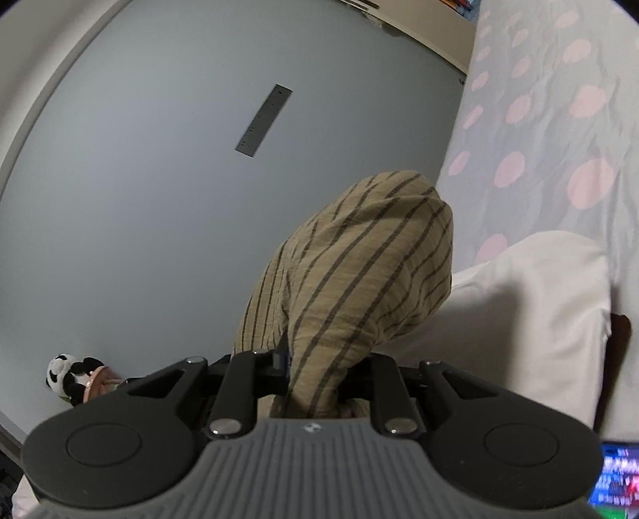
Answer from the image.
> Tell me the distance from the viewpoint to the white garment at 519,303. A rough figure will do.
Approximately 0.2 metres.
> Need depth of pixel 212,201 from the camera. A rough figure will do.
Approximately 1.3 metres.
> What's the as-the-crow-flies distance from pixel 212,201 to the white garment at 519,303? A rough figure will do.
Approximately 1.3 metres.
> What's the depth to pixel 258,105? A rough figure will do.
Approximately 1.3 metres.
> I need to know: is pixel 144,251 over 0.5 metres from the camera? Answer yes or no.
Yes.
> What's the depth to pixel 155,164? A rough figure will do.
Approximately 1.2 metres.
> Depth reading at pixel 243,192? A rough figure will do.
Approximately 1.3 metres.
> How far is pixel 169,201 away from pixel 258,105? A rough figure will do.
Approximately 0.6 metres.
